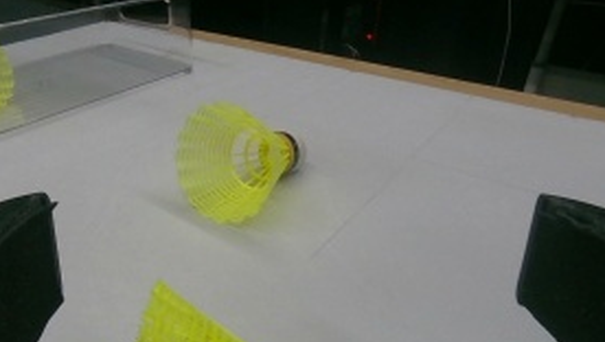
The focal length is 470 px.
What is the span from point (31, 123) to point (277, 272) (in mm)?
245

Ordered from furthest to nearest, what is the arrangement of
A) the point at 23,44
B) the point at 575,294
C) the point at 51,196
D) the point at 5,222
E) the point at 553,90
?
the point at 553,90, the point at 23,44, the point at 51,196, the point at 575,294, the point at 5,222

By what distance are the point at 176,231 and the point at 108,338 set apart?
0.08 m

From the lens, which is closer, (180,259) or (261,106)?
(180,259)

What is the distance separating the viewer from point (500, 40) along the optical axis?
1.66 metres

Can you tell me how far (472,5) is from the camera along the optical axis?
5.567 feet

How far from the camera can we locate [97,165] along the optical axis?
30.3 centimetres

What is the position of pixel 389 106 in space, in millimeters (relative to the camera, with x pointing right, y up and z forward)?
(72, 55, 422)

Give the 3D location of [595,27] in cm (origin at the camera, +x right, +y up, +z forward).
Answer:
(86.3, 42.5, 154.4)

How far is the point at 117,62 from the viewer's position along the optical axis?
39.5cm

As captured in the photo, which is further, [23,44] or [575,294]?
[23,44]

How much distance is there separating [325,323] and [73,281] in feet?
0.39

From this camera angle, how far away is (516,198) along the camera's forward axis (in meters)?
0.30

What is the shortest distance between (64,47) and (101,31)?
3.6 cm

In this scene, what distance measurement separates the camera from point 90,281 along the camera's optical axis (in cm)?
21.0

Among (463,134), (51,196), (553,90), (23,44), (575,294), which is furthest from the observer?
(553,90)

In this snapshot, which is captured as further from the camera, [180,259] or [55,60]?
[55,60]

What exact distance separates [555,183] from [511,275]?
11.0cm

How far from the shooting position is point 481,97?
45.1cm

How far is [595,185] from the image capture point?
32.4cm

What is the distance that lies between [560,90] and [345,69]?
1.35 m

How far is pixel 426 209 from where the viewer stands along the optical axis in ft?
0.94

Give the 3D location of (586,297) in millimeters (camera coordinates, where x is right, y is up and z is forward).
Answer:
(48, -22, 86)
